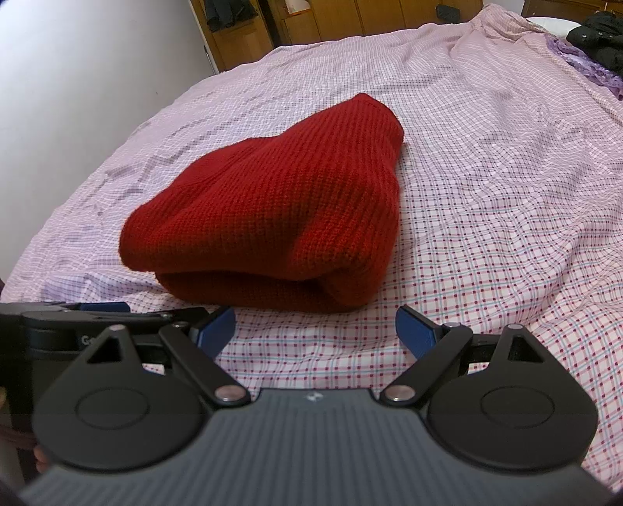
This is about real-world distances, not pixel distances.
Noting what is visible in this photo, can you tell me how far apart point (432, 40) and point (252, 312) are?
1088 mm

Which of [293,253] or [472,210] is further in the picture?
[472,210]

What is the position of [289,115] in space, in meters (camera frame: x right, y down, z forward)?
(-0.047, -0.235, 0.508)

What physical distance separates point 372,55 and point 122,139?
209.0 cm

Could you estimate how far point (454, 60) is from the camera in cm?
54.3

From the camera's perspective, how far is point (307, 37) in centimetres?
233.1

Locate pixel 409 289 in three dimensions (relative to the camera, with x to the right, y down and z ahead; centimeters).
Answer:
(6.3, 3.1, 18.4)

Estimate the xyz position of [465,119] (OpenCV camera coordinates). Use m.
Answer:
(0.206, -0.168, 0.338)

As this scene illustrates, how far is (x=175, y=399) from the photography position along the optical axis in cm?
5.2

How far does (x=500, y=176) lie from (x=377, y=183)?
6.60 inches

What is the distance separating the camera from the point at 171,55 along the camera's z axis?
2.309 m

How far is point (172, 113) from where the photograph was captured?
36.80 inches

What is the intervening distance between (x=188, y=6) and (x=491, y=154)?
386.2 cm

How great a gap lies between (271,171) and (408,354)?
0.437 ft

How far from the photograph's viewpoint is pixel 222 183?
191mm

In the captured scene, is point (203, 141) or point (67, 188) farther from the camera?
point (67, 188)

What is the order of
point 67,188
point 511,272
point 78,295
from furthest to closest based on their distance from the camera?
1. point 67,188
2. point 78,295
3. point 511,272

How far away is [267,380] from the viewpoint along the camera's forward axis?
16.6cm

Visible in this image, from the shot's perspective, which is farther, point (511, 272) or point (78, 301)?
point (78, 301)

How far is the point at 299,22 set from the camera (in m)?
2.240

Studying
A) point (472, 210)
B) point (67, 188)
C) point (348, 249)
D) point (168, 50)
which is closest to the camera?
point (348, 249)

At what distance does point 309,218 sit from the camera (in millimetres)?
154

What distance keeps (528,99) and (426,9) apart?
2.397 metres
